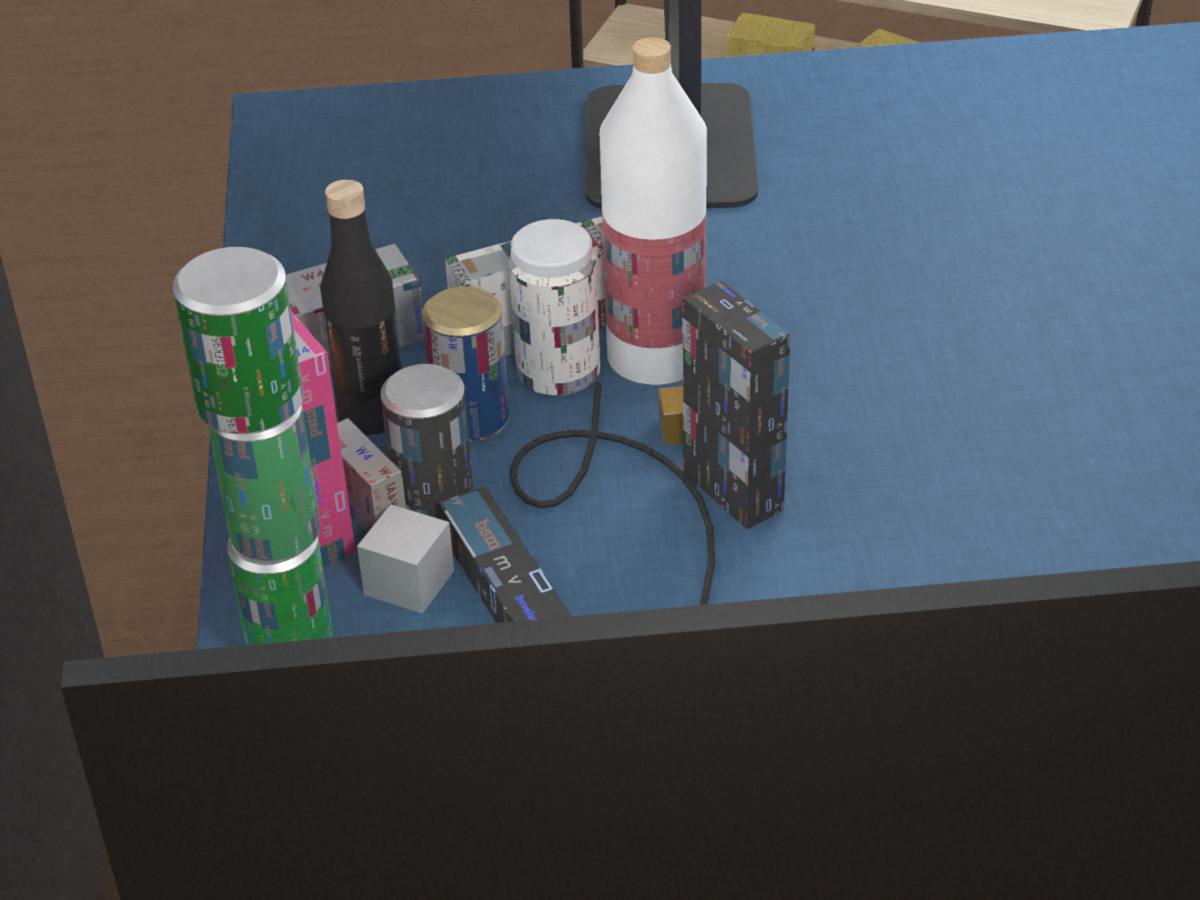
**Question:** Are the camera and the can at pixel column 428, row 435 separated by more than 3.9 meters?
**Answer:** no

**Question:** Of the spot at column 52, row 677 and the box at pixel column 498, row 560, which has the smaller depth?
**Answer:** the box at pixel column 498, row 560

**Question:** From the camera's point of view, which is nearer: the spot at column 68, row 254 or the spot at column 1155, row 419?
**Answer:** the spot at column 1155, row 419

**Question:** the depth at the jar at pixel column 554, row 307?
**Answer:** 1.80 meters

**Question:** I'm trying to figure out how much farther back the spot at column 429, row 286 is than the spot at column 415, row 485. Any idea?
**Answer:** 0.28 meters

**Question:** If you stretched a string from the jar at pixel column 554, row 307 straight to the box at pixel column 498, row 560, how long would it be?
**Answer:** 0.25 meters

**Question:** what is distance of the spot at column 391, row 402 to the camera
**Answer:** 1.68 meters

